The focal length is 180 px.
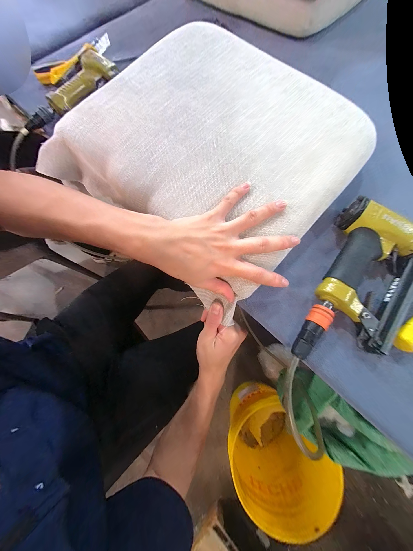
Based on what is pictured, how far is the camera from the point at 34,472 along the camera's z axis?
0.143 m

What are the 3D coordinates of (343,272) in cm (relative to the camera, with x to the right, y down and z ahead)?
(19.5, -0.4, 25.0)

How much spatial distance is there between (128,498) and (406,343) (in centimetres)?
42.6

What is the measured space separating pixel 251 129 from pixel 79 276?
1.208m

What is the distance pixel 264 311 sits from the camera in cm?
26.4

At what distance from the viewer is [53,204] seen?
0.677 feet

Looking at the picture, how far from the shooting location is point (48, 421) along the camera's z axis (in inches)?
7.03

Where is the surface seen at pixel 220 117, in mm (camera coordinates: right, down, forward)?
(22, -256, 283)

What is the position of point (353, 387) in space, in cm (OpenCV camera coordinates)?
(19.3, 14.7, 23.1)

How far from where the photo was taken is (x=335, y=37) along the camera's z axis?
0.456 metres

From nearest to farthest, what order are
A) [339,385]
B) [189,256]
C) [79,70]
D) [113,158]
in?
1. [189,256]
2. [339,385]
3. [113,158]
4. [79,70]

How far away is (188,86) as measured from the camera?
11.56 inches

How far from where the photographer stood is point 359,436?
1.281 feet

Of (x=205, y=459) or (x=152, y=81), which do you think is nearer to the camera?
(x=152, y=81)

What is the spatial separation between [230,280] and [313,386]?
0.313m

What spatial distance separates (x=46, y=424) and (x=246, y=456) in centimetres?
86.9

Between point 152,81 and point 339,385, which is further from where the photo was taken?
point 152,81

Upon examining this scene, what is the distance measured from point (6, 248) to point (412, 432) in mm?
1125

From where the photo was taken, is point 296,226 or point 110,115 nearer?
point 296,226

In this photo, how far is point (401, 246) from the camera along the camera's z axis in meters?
0.253

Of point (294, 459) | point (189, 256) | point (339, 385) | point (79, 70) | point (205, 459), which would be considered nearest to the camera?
point (189, 256)

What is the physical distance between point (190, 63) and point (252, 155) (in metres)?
0.209

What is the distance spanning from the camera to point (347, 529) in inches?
31.76
